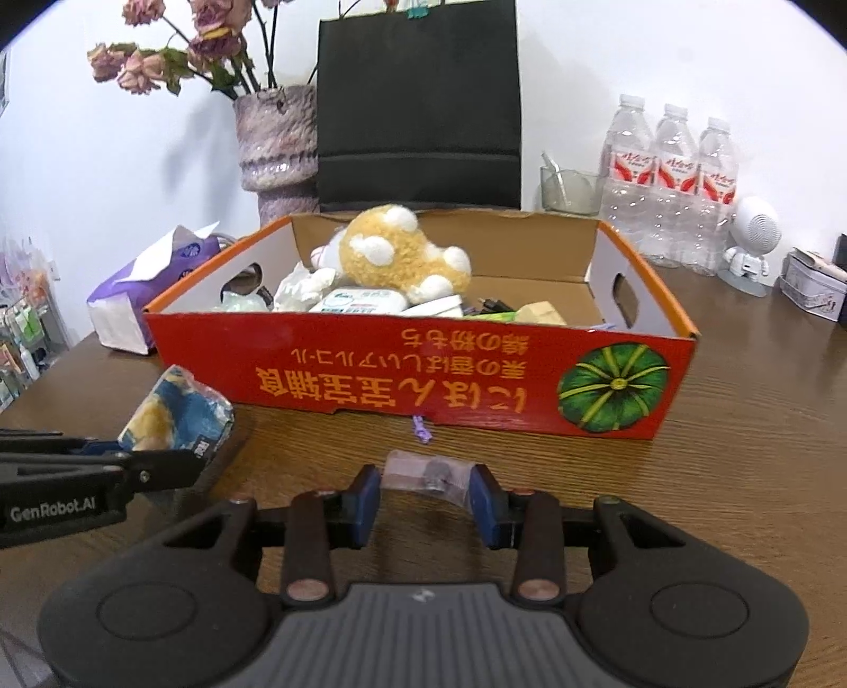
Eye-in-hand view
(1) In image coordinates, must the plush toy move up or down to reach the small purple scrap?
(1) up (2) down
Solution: 2
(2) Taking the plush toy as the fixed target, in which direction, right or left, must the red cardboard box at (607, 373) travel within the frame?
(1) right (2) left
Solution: 2
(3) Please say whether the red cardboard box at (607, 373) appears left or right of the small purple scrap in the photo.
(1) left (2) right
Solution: 2
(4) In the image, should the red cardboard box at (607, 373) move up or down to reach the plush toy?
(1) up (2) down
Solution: 1
